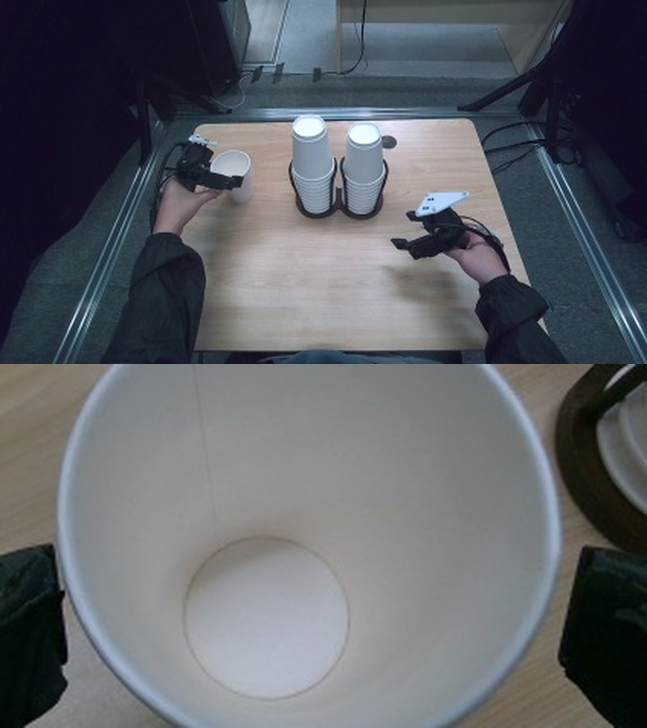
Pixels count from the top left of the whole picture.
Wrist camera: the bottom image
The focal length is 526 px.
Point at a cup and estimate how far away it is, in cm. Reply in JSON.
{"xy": [266, 449], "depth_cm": 14.4}
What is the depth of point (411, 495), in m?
0.130
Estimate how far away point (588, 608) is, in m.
0.083
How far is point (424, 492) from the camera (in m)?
0.126
